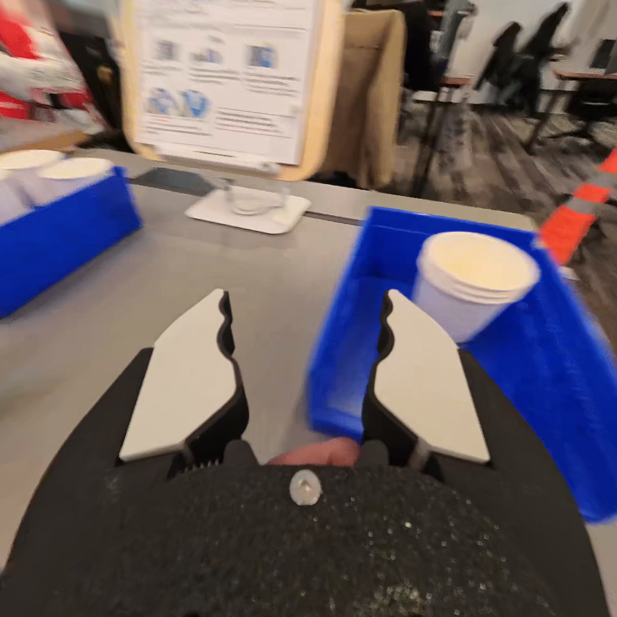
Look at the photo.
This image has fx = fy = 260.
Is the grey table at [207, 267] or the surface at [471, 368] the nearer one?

The surface at [471, 368].

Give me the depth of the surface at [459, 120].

1.831 m.

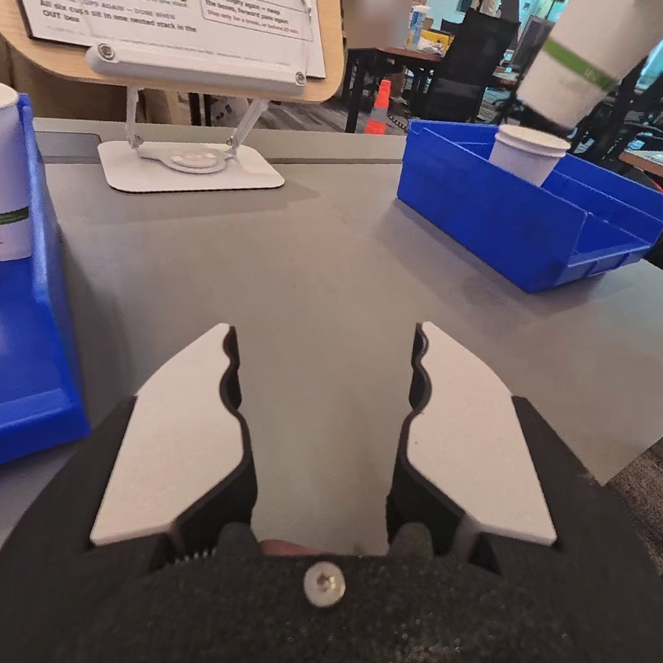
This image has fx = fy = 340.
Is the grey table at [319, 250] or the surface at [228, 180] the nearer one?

The grey table at [319, 250].

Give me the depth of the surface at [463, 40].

2.385 m.

